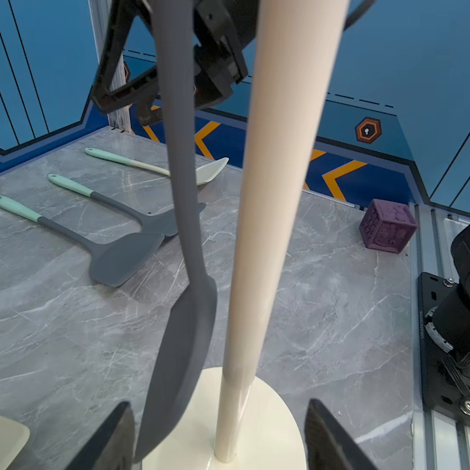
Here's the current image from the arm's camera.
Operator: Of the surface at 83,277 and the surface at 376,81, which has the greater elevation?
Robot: surface at 376,81
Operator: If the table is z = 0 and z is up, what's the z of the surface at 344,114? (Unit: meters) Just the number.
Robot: 0.125
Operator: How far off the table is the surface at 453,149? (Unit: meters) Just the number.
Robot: 0.113
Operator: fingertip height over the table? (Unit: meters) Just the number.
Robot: 0.191
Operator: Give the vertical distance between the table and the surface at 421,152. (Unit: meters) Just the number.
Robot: 0.095
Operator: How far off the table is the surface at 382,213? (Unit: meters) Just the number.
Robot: 0.055
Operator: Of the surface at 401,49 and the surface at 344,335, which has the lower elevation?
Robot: surface at 344,335
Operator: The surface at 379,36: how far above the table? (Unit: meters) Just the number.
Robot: 0.243
